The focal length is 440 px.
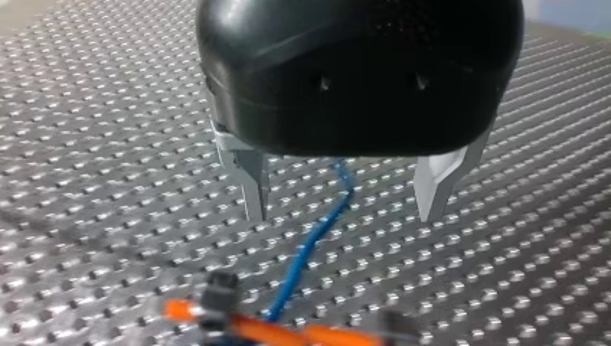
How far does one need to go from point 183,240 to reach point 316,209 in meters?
0.093

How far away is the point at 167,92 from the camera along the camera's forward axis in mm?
403

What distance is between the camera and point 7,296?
24.3cm

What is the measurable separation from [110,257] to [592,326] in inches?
11.63

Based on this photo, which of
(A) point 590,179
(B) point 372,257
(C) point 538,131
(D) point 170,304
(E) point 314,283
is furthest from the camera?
(C) point 538,131

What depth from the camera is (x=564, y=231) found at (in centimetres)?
32.1

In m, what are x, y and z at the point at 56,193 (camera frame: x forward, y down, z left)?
(0.300, 0.005, 0.173)

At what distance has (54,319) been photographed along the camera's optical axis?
23.6 cm

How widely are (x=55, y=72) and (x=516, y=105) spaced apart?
44.8 centimetres

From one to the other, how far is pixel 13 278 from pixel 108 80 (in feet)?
0.724

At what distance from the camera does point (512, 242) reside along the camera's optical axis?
30.8 centimetres

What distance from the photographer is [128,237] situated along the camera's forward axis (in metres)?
0.280

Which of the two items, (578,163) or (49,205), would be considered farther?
(578,163)

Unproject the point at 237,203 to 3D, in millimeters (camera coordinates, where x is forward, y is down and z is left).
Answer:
(313, 12, 53)

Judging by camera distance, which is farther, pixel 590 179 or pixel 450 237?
pixel 590 179

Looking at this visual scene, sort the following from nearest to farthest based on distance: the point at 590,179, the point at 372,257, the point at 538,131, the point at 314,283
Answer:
the point at 314,283
the point at 372,257
the point at 590,179
the point at 538,131

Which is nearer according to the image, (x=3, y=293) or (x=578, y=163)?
(x=3, y=293)

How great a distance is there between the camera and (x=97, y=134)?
349 mm

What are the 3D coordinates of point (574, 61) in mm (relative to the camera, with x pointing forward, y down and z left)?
(541, -154, -325)

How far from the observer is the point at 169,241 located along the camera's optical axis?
0.921 ft

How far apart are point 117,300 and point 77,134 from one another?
16.3 cm

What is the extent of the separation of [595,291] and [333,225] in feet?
0.572

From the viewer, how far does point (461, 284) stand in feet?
0.911
